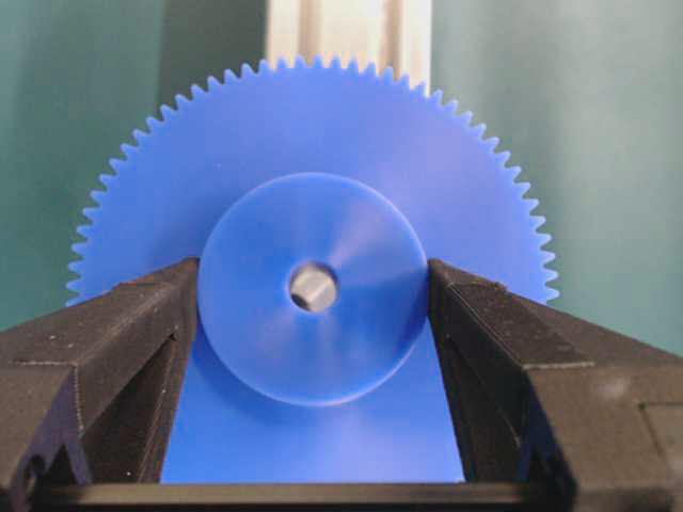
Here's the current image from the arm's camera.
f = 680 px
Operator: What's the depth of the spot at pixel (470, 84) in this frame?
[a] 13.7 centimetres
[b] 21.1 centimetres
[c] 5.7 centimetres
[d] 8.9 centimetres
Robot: b
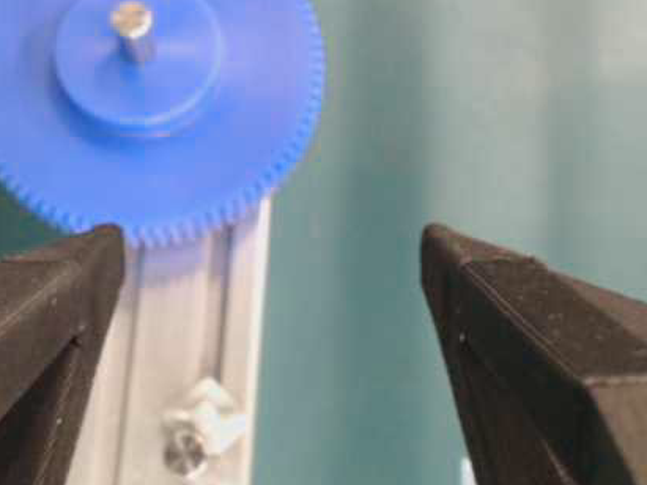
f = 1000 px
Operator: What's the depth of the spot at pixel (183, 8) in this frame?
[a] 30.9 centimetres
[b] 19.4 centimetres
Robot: a
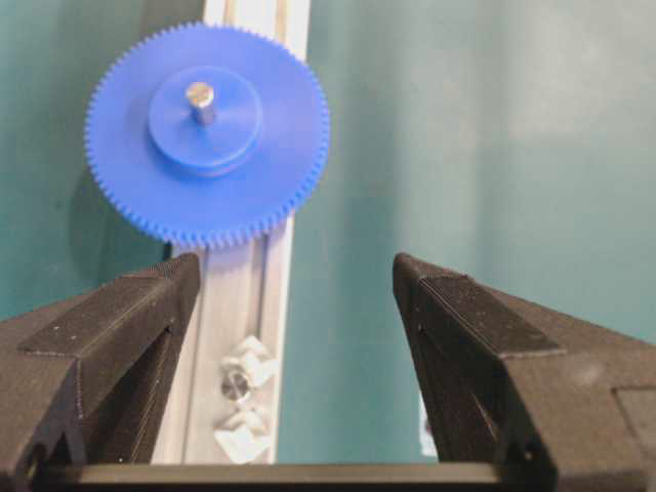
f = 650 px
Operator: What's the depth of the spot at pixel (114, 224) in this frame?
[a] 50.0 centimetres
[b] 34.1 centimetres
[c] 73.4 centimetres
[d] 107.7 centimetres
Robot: b
